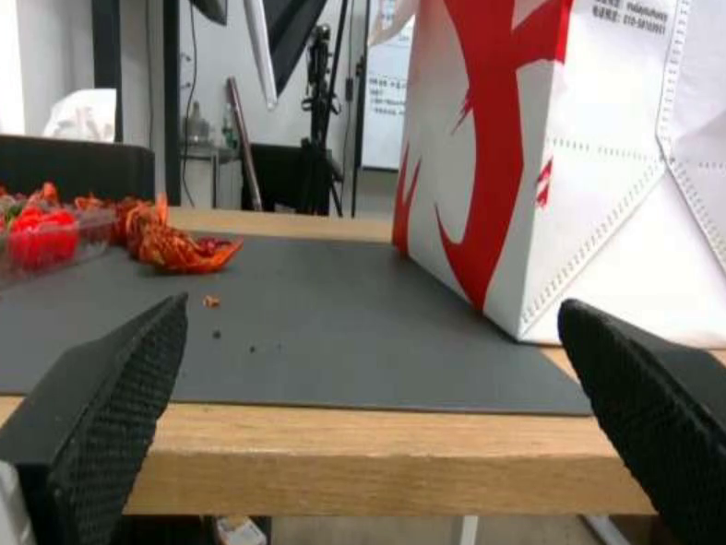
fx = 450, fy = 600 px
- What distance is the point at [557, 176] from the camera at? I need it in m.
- About 0.279 metres from the camera.
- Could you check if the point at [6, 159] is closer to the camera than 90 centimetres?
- Yes
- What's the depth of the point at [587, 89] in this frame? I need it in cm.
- 27.5 centimetres, roughly.
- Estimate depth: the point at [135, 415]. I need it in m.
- Maybe 0.088 metres.
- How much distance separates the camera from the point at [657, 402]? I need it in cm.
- It's about 8.9 centimetres away.
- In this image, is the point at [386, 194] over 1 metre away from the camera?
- Yes
